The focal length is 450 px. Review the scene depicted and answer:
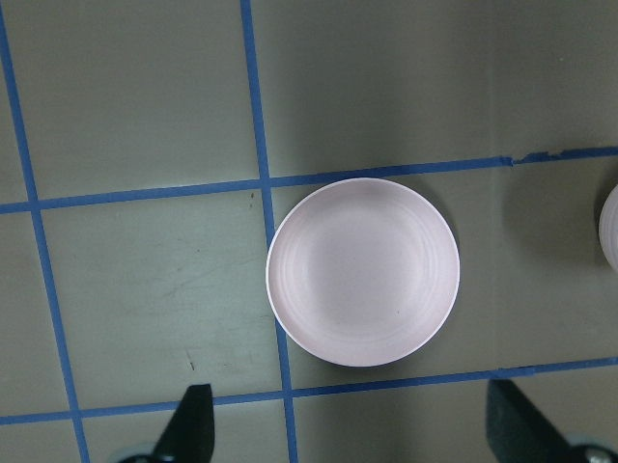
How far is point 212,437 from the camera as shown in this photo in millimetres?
149

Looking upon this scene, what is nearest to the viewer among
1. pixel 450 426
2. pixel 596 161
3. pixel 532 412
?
pixel 532 412

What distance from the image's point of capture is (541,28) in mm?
446

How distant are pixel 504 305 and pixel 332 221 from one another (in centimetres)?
21.5

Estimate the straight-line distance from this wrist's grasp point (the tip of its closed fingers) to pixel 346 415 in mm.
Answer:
389

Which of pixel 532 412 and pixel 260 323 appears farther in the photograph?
pixel 260 323

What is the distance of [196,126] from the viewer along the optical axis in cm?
45.6

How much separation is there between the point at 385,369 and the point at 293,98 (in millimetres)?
315

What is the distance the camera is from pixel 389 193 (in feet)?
1.495

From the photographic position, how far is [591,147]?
1.534 ft

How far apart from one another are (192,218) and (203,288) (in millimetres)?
78

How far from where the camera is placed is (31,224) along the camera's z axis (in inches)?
18.46

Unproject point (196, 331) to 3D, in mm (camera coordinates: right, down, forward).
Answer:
(-129, 112, 494)

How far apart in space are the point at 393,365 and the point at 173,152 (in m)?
0.334

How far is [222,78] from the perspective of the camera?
44.8cm

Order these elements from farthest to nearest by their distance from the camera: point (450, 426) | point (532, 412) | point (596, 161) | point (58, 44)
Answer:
point (450, 426)
point (596, 161)
point (58, 44)
point (532, 412)

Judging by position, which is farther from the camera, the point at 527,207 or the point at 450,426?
the point at 450,426

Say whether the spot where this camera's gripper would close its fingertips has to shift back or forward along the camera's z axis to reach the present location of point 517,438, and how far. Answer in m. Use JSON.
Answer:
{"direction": "back", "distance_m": 0.035}

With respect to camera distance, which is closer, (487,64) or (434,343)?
(487,64)

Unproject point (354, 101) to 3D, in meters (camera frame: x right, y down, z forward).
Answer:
(0.042, -0.131, 0.455)

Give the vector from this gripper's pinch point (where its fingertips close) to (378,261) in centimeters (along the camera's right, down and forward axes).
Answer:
(5.8, -2.5, 32.1)

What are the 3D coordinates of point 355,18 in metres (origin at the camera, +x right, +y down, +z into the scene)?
(0.042, -0.210, 0.441)

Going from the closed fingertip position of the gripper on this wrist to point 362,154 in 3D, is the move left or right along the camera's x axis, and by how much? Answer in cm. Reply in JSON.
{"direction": "right", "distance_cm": 4.0}

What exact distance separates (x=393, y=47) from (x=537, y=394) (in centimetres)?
42.0

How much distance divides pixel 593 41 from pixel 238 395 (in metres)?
0.532

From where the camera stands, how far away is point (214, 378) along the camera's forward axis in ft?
1.656

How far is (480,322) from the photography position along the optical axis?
500mm
